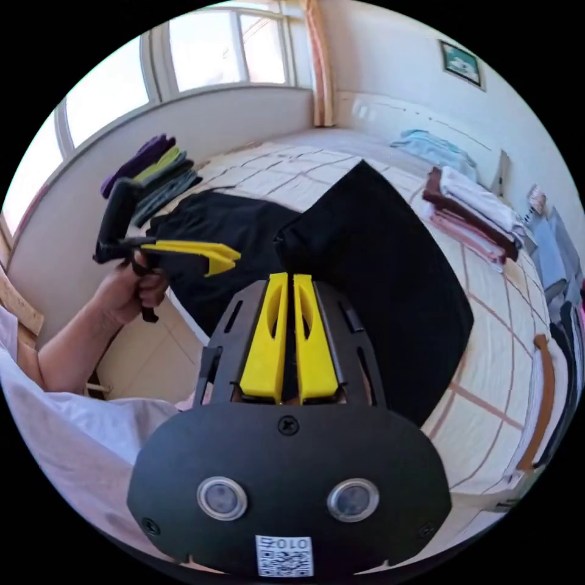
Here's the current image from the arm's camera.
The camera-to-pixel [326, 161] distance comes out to 59.2 centimetres.
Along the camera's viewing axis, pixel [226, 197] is 38.1 centimetres out.
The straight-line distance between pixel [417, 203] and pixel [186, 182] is 88.2 centimetres.
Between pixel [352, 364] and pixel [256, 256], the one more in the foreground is pixel [352, 364].
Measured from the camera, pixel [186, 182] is 54.7 centimetres away.
